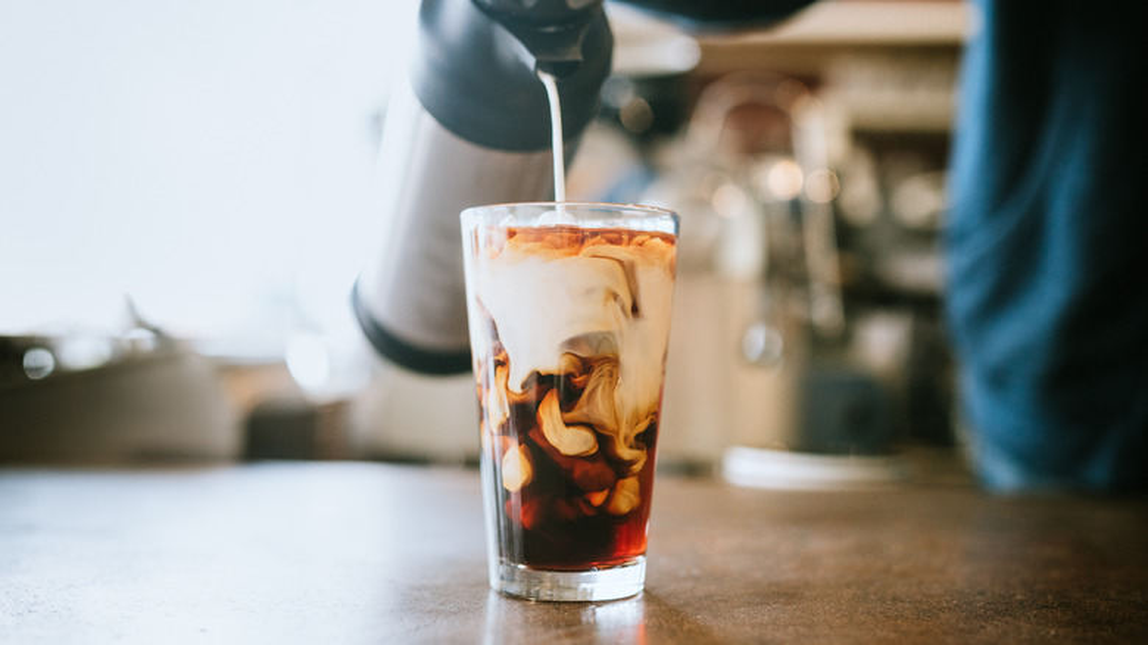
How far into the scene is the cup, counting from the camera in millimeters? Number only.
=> 499
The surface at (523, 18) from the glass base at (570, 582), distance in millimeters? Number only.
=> 227
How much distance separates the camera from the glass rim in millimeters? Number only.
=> 497
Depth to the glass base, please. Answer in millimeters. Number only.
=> 501
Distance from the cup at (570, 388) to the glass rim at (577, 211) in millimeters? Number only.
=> 68
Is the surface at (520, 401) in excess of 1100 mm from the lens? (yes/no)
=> No.
